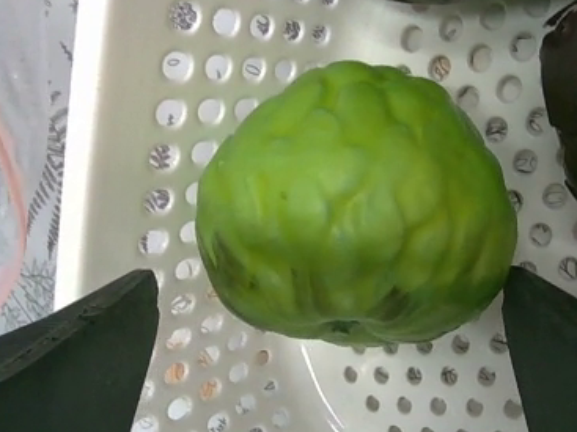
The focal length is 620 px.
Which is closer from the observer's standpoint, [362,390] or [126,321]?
[126,321]

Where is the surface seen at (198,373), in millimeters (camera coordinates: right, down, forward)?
(-28, 49, 195)

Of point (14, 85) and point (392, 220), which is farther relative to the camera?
point (14, 85)

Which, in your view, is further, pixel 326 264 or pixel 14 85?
pixel 14 85

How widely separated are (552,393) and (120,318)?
0.085 meters

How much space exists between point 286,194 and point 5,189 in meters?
0.239

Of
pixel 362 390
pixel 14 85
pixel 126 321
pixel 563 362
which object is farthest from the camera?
pixel 14 85

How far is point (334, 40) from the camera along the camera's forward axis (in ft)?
0.600

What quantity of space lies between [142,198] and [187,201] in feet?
0.048

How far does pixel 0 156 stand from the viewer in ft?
1.029

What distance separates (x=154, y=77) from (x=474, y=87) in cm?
8.7

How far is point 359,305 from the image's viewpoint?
0.408 feet

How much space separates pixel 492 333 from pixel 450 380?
0.023 m

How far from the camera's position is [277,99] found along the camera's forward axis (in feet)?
0.455

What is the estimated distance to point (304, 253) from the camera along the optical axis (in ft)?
0.400

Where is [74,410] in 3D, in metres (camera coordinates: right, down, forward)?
(-0.035, 0.032, 0.106)

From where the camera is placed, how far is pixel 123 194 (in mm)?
152

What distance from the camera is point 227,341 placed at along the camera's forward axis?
20.3 cm

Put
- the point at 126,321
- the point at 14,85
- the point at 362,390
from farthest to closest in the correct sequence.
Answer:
the point at 14,85
the point at 362,390
the point at 126,321

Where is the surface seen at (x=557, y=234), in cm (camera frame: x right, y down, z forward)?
(7.4, 0.5, 16.6)

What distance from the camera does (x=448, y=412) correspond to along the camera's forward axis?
0.640 ft

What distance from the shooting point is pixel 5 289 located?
334 mm

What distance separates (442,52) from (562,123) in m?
0.067
